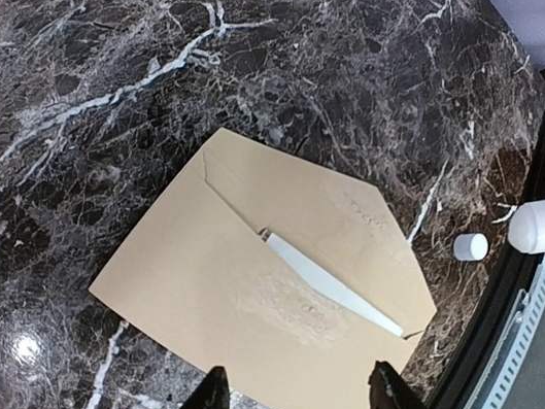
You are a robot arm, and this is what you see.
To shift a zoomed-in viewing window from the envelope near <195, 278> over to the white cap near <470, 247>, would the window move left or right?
right
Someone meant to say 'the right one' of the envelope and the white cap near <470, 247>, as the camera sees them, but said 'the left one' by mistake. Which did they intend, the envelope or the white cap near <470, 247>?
the white cap
